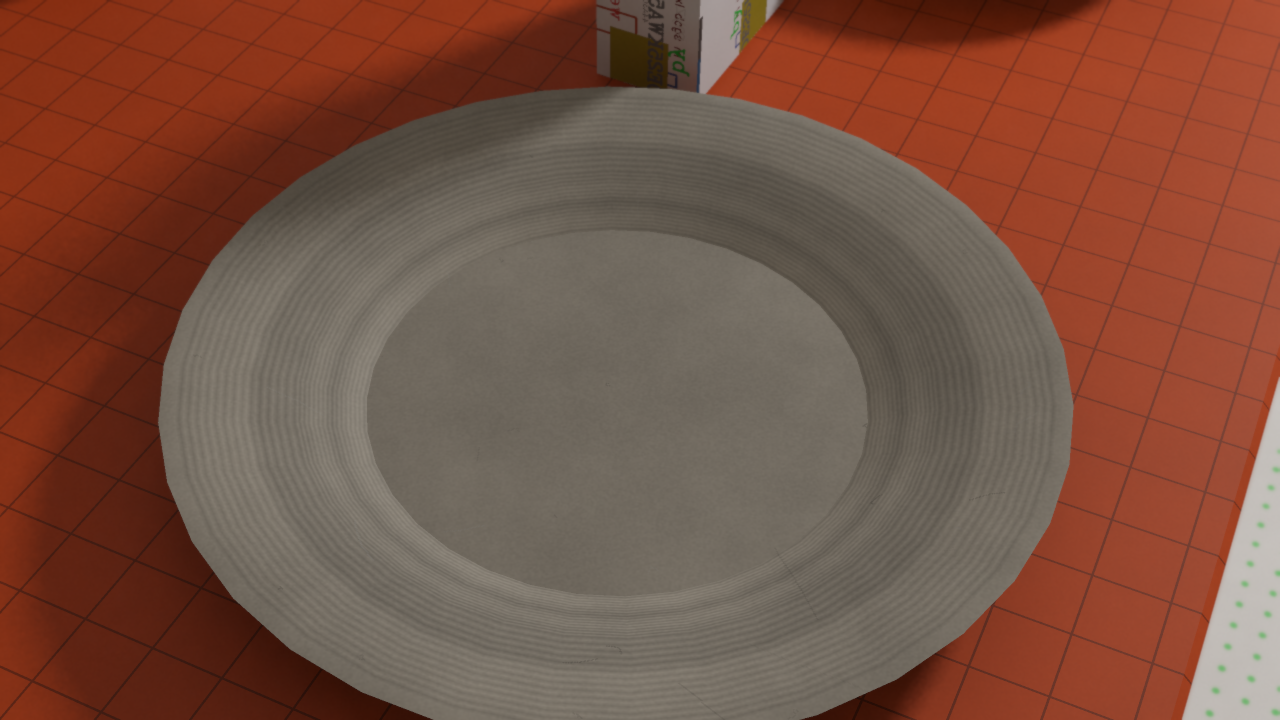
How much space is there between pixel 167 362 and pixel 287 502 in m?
0.04

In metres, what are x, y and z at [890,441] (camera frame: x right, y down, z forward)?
(0.051, 0.017, 0.349)

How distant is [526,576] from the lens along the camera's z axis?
327 mm

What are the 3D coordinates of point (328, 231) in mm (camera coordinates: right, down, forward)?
(-69, -29, 383)

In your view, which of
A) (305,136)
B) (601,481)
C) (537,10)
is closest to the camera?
(601,481)

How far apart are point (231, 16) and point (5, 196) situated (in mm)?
86

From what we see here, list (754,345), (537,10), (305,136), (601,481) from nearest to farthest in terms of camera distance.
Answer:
1. (601,481)
2. (754,345)
3. (305,136)
4. (537,10)

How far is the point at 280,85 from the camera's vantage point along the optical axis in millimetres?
441

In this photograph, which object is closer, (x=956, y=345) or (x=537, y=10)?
(x=956, y=345)

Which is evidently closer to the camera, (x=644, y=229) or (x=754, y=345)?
(x=754, y=345)

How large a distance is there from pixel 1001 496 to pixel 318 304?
0.15 m

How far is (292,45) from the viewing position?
454mm

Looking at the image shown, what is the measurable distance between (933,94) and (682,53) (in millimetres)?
67

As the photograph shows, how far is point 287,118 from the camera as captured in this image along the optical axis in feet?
1.42

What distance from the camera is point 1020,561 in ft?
1.04

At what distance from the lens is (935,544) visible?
0.32 m

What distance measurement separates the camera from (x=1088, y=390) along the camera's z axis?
0.37 m

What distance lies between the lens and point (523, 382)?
0.36 metres

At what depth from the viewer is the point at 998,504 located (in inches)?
12.92

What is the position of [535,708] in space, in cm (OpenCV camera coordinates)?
(-1.8, 6.0, 29.4)

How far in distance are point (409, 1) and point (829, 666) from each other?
245 mm

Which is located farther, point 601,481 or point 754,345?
point 754,345

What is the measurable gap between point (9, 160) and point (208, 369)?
10.7cm
